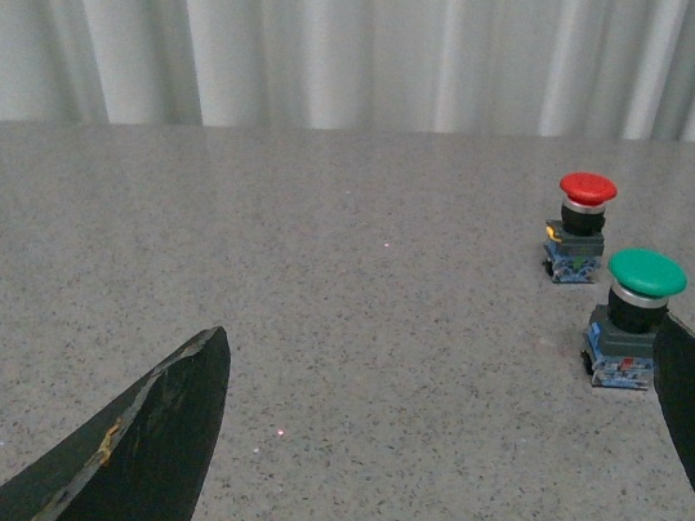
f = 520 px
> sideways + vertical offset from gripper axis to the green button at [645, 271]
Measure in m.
0.122 m right, 0.081 m down
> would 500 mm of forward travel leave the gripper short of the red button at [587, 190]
no
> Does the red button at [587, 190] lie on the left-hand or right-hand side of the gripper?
right
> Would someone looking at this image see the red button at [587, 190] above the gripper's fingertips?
yes
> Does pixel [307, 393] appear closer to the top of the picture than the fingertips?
no
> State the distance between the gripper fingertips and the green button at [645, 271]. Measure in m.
0.201 m
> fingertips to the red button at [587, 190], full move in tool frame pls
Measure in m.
0.127 m right, 0.083 m down, 0.235 m forward
